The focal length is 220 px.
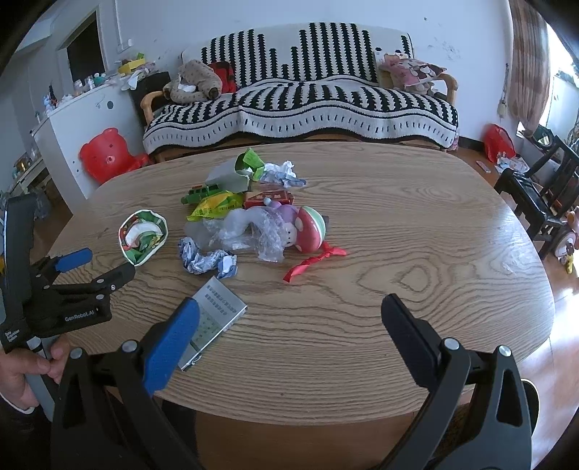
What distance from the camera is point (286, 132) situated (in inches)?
35.59

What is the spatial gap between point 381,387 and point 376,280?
122 mm

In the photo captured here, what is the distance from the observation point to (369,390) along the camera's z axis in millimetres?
159

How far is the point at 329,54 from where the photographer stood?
101.8 centimetres

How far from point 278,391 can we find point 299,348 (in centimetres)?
4.8

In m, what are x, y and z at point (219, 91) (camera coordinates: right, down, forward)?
(-0.379, -0.772, 0.951)

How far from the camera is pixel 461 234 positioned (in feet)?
0.889

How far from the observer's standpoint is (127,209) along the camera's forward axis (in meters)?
0.403

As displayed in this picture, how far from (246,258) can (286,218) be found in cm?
8.0

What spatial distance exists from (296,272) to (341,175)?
0.762ft

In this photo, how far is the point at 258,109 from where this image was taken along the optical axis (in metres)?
0.849

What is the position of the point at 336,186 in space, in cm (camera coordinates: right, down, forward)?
(7.9, -8.6, 36.9)

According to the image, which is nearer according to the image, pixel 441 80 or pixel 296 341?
pixel 296 341

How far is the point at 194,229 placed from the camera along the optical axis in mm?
280

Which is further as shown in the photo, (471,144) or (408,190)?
(471,144)

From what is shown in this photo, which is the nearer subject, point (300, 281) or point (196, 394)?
point (196, 394)

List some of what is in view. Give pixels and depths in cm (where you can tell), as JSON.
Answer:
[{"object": "packet", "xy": [213, 322], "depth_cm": 20.9}, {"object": "red box", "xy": [267, 197], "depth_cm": 27.5}, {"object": "mushroom-shaped toy", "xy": [311, 231], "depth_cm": 23.8}, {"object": "striped sofa", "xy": [300, 109], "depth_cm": 83.5}, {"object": "red bear stool", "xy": [106, 154]}]

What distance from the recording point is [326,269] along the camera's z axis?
257 millimetres
